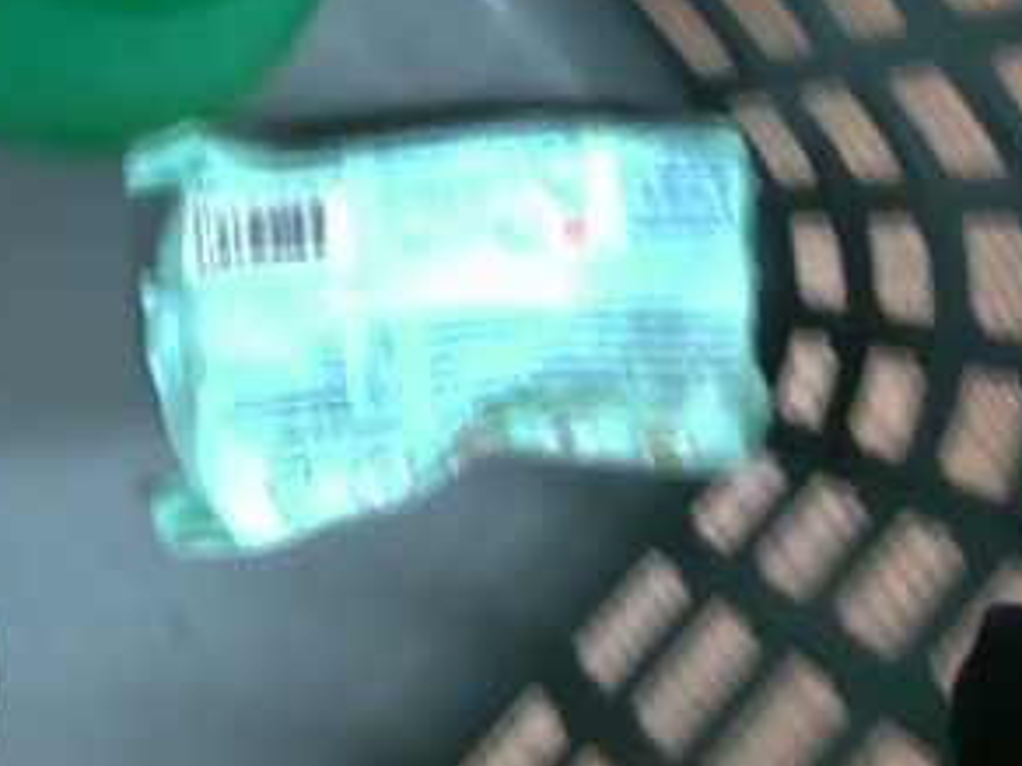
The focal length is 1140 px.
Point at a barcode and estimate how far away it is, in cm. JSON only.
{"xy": [253, 232], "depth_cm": 20.3}
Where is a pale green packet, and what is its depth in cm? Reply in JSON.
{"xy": [439, 299], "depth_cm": 21.2}
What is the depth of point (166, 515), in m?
0.219
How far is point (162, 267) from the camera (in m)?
0.209
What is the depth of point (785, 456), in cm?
23.1
